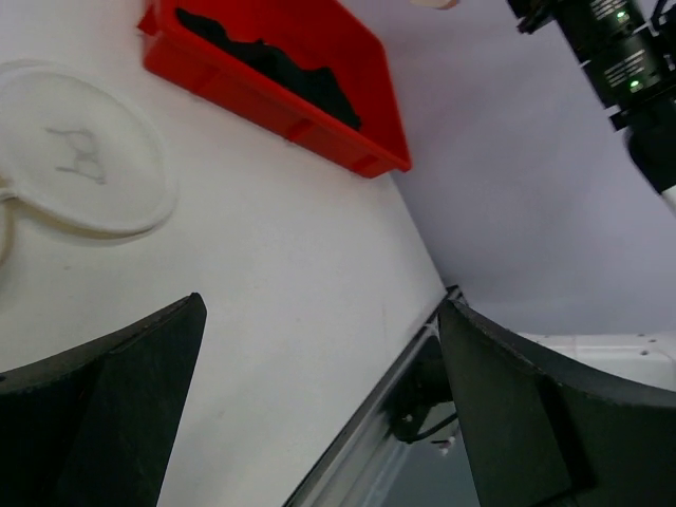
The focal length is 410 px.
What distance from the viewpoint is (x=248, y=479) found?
0.377 m

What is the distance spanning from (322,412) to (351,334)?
4.58 inches

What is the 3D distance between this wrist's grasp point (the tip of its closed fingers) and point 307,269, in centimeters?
38.1

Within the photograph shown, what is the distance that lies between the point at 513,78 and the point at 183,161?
0.558 meters

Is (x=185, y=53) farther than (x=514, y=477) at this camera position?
Yes

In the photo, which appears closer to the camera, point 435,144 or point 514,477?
point 514,477

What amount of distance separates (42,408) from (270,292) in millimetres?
402

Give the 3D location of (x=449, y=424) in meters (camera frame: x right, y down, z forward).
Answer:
(0.170, 0.252, 0.618)

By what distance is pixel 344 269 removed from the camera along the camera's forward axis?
1.931 ft

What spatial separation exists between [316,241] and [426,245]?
369 mm

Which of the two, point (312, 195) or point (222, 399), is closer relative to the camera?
point (222, 399)

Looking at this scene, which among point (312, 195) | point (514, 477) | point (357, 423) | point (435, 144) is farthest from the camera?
point (435, 144)

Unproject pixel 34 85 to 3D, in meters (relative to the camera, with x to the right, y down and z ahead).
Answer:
(-0.254, -0.144, 0.343)

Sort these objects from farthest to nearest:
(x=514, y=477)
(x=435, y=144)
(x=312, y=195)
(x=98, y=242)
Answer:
(x=435, y=144), (x=312, y=195), (x=98, y=242), (x=514, y=477)

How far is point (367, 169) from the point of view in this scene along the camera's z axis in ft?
2.232

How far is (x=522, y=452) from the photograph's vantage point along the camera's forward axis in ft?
0.272

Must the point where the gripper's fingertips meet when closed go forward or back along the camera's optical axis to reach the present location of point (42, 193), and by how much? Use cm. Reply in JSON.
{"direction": "forward", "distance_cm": 15.7}

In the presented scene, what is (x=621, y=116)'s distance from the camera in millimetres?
373

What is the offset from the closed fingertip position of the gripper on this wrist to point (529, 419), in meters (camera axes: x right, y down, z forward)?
(0.043, 0.014, -0.070)

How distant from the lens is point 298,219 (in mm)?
549

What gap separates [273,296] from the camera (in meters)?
0.471

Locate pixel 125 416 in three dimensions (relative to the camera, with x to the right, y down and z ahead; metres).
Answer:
(-0.049, 0.037, 0.095)

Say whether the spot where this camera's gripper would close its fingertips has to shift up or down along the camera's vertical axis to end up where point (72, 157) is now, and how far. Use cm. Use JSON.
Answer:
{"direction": "up", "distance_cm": 10.1}

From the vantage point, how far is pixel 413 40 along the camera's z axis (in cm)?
74.9

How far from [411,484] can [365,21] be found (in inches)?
31.11

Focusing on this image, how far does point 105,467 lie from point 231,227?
0.384 metres

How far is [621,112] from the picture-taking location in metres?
0.374
